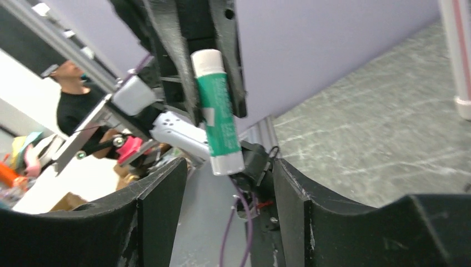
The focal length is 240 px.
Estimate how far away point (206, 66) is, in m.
0.138
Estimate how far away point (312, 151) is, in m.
0.591
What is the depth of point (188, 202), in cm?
76.0
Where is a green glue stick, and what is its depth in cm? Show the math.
Location: (226, 158)
Edges: (204, 49), (229, 174)
Apparent size = √((229 − 204)² + (174 − 49)²) = 127 px
Real size ≈ 7.4 cm
Distance = focal length × real size ÷ apparent size = 240 × 7.4 ÷ 127 = 14.0 cm
